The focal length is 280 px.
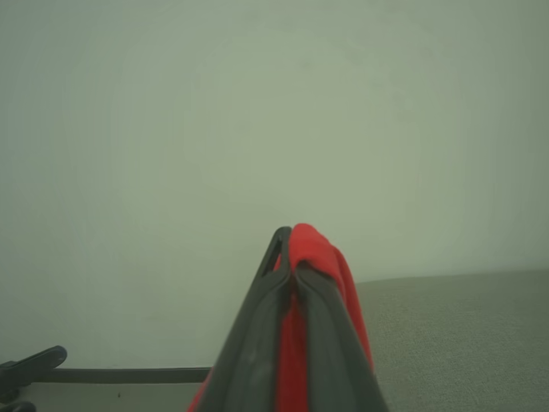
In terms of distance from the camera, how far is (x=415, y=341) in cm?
35.6

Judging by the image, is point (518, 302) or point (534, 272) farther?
point (534, 272)

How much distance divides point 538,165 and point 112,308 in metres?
0.949

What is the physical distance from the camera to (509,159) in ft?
1.470

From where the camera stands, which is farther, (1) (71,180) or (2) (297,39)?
(1) (71,180)

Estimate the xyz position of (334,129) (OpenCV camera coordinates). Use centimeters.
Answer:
(10.5, -13.4, 49.0)

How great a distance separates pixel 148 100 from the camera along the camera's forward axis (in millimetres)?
528

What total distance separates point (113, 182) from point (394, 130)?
0.543 meters

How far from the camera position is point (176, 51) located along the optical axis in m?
0.491

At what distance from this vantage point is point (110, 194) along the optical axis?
1.972 feet

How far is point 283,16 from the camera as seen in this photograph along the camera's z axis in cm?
44.7

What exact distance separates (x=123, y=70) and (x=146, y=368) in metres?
0.712

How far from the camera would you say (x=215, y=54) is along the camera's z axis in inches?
19.04

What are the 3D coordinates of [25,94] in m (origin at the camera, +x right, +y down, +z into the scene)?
(-0.454, -0.203, 0.557)

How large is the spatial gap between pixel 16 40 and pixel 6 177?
0.269 m

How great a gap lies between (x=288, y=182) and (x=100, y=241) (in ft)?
1.421

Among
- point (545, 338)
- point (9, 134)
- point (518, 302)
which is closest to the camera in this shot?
point (545, 338)

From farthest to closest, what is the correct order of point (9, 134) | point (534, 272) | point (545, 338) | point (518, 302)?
point (9, 134), point (534, 272), point (518, 302), point (545, 338)

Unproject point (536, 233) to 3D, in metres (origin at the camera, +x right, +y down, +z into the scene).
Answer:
(0.508, 0.050, 0.477)

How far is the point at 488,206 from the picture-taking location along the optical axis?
1.576ft

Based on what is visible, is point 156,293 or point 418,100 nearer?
point 418,100

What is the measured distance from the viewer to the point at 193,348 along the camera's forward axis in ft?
2.324

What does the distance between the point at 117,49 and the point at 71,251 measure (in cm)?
43.7
